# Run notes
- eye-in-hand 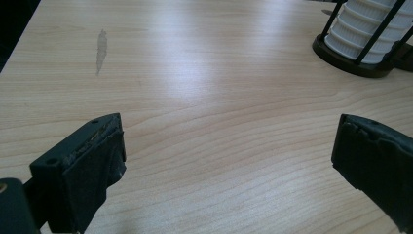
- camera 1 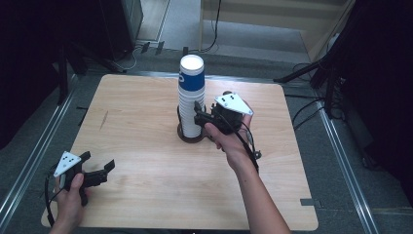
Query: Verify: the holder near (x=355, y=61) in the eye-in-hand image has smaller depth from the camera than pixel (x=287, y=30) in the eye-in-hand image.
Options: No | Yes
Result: Yes
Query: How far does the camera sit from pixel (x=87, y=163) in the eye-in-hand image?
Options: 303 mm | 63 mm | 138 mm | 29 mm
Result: 63 mm
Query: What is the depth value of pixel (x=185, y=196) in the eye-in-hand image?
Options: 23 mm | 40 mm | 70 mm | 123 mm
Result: 123 mm
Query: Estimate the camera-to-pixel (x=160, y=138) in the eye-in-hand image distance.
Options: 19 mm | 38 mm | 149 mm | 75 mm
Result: 149 mm
